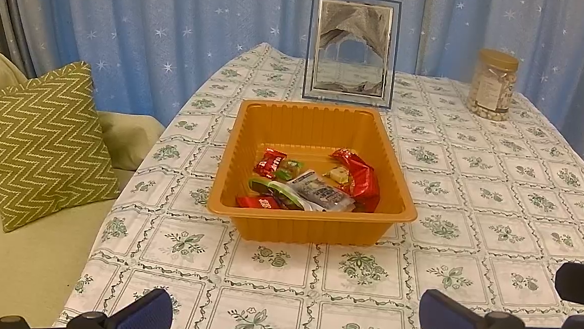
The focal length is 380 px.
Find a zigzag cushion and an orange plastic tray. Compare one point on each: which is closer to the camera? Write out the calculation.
Zigzag cushion: pixel (43, 143), depth ≈ 83.3 cm
Orange plastic tray: pixel (306, 119), depth ≈ 57.7 cm
Depths: 57.7 < 83.3
Answer: orange plastic tray
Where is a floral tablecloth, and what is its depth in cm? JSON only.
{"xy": [357, 311], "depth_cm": 35.8}
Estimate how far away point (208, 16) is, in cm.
96.1
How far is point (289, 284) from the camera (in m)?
0.382
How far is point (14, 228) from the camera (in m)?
0.848
